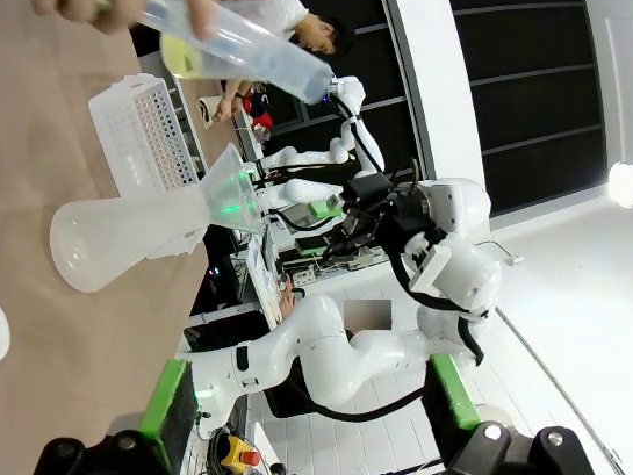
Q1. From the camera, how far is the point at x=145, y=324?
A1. 0.6 m

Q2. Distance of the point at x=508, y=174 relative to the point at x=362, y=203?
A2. 5.0 m

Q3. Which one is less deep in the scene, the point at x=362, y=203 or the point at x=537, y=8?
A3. The point at x=362, y=203

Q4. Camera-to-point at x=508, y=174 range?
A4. 4.9 m

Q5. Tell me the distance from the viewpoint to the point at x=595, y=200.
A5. 5.0 m

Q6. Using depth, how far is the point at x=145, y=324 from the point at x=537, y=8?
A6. 5.4 m

